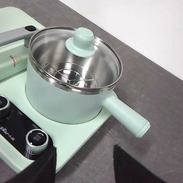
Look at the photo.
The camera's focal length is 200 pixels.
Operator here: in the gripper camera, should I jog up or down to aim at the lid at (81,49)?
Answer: Up, in the image.
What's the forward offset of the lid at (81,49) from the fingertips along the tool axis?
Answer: 8.3 inches forward.
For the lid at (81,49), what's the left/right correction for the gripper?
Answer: I'd say 0.2 inches left.
